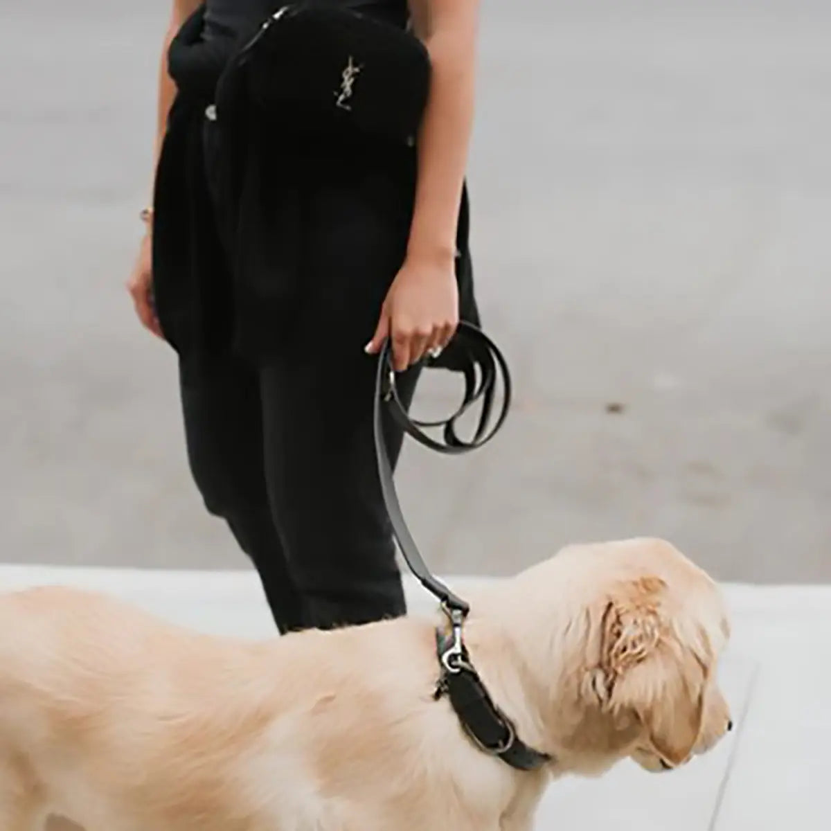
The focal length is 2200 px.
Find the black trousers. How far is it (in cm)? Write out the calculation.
Location: (298, 481)
Opposite edges: (240, 359), (357, 620)
Size in the image = sqrt((357 - 240)**2 + (620 - 359)**2) = 286 px
True size ~ 36.9 cm
Depth = focal length * true size / size in the image = 2200 * 36.9 / 286 = 283.8 cm
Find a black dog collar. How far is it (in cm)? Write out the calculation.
Location: (479, 707)
Opposite edges: (436, 629), (523, 769)
Size in the image = sqrt((523 - 436)**2 + (769 - 629)**2) = 165 px
True size ~ 17.6 cm
Depth = focal length * true size / size in the image = 2200 * 17.6 / 165 = 234.7 cm
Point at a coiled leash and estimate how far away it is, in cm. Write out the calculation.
Location: (456, 607)
Opposite edges: (460, 325), (479, 747)
Size in the image = sqrt((479 - 460)**2 + (747 - 325)**2) = 422 px
True size ~ 49.6 cm
Depth = focal length * true size / size in the image = 2200 * 49.6 / 422 = 258.6 cm
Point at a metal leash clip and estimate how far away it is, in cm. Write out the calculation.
Location: (457, 645)
Opposite edges: (453, 608), (454, 674)
Size in the image = sqrt((454 - 453)**2 + (674 - 608)**2) = 66 px
True size ~ 7.1 cm
Depth = focal length * true size / size in the image = 2200 * 7.1 / 66 = 236.7 cm
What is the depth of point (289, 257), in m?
2.613
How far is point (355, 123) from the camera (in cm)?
256.3
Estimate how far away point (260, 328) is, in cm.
265.1
